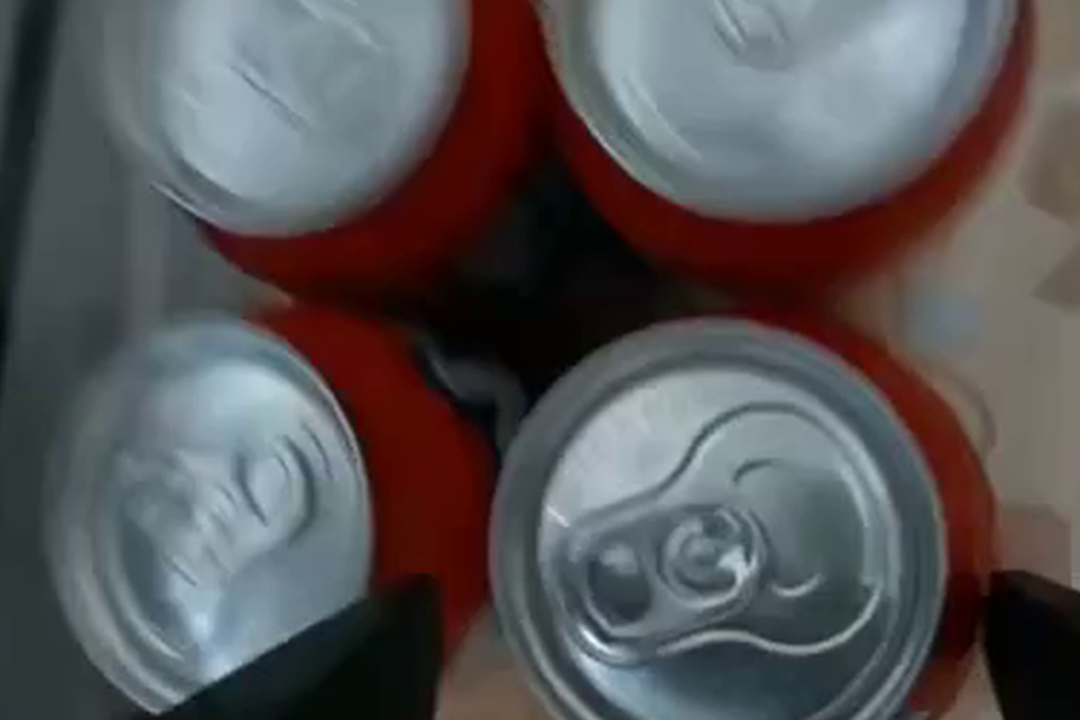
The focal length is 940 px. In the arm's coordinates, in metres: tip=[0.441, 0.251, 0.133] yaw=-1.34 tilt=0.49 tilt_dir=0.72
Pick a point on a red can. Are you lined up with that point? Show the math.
Red can: at (793, 73)
Spot straight below the gripper: (703, 617)
Offset right in the picture ≈ 0.013 m
Offset up in the picture ≈ 0.058 m
Picture right, in the arm's axes = (cos(yaw), sin(yaw)) = (cos(-1.34), sin(-1.34)) = (0.229, -0.973)
Picture up, in the arm's axes = (-sin(yaw), cos(yaw)) = (0.973, 0.229)
Move = offset right · picture right + offset up · picture up = 0.013 · (0.229, -0.973) + 0.058 · (0.973, 0.229) = (0.059, 0.001) m
Goal = tip + move = (0.441, 0.251) + (0.059, 0.001) = (0.500, 0.252) m
Length of the move = √(0.059² + 0.001²) = 0.059 m
Lined up (within 0.02 m)? 0.059 ≥ 0.02, so no
